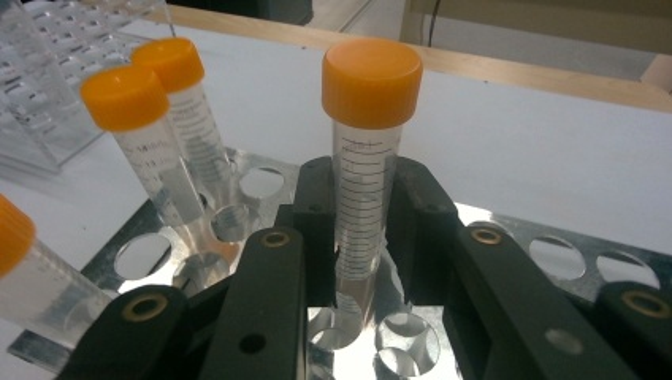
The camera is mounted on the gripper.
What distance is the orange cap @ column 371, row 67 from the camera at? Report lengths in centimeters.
6.5 centimeters.
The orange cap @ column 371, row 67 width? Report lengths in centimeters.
1.9 centimeters.
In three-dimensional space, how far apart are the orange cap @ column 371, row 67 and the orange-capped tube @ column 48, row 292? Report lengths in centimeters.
8.8 centimeters.
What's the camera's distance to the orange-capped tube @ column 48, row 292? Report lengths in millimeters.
79 millimeters.
